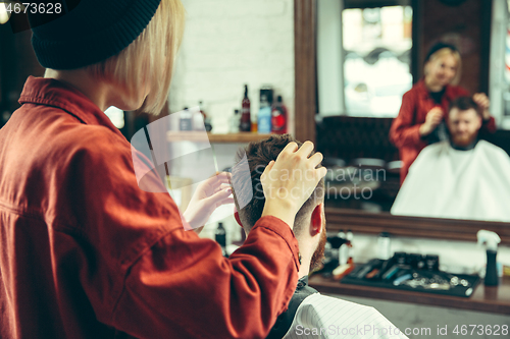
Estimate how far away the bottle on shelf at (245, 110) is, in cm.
266.4
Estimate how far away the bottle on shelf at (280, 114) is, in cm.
260.5
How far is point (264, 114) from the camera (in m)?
2.60
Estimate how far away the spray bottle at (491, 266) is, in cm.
203.3
